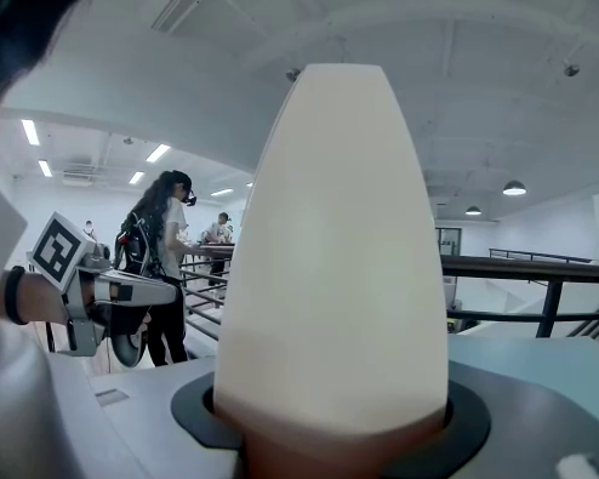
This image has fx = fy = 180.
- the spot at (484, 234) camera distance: 4.075 metres
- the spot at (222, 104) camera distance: 2.096 metres
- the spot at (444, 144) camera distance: 2.879 metres
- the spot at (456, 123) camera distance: 2.266 metres
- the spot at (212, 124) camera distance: 2.138 metres
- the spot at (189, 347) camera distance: 1.366 metres
